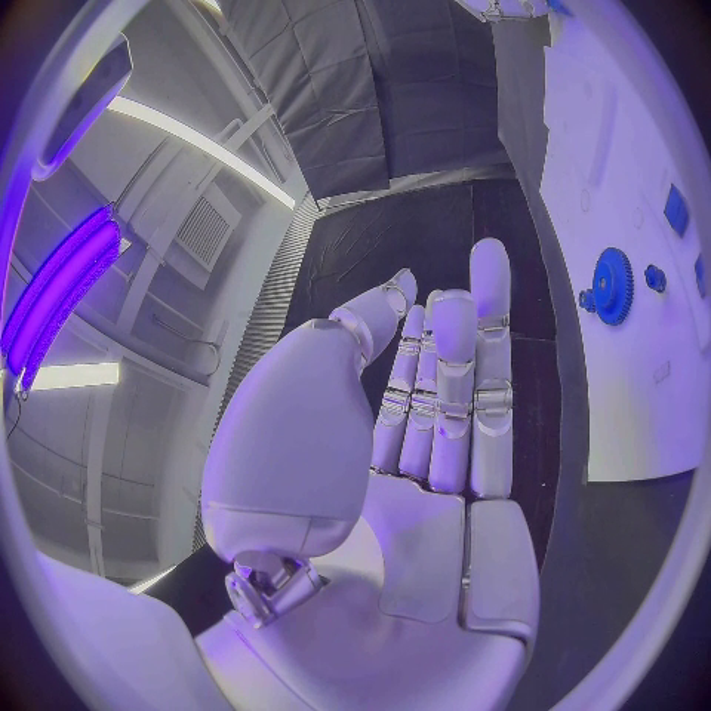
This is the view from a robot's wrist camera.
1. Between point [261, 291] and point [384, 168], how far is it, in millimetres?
Approx. 1054 mm.
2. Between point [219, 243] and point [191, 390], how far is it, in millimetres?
Approx. 1036 mm.
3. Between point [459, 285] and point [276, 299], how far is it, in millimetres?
Approx. 1050 mm.
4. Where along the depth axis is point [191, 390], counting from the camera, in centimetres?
Approx. 120.0 cm.
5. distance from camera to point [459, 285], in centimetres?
Approx. 74.4 cm.
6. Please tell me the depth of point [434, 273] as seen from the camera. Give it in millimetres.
Approx. 814 mm.
